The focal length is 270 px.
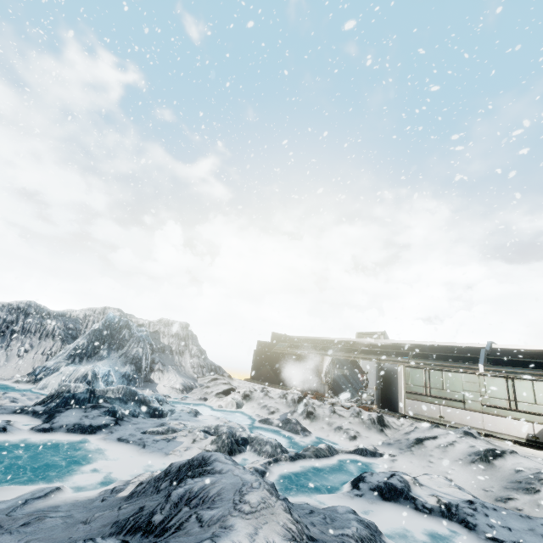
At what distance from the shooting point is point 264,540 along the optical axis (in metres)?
3.00

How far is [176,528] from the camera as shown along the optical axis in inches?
127

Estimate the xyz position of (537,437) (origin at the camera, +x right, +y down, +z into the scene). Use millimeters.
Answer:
(11435, 7131, 11672)

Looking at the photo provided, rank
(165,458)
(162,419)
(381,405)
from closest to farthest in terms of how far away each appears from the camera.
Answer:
(165,458), (162,419), (381,405)

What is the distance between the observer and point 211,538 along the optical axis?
2.90 metres

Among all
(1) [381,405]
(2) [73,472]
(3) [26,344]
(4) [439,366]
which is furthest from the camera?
(3) [26,344]

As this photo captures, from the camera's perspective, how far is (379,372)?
17.3 metres

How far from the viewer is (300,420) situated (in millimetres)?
14641

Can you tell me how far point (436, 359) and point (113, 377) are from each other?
2336 cm

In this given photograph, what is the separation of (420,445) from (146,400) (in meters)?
12.1

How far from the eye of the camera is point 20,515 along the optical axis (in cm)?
466

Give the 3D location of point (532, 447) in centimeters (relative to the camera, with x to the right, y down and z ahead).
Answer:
(1124, 758, 1170)

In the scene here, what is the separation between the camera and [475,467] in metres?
9.53

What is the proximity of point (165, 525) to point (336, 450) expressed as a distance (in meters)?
9.36

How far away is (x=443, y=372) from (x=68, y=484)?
1650 cm

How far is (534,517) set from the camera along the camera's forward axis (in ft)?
22.8

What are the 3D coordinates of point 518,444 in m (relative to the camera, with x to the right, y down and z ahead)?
(10.94, 7.64, 12.01)

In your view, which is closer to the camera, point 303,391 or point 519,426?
point 519,426

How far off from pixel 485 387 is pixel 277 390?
43.6 ft

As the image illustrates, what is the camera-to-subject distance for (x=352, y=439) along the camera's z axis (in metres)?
12.3

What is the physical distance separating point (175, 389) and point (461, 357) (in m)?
20.2

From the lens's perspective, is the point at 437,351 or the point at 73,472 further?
the point at 437,351
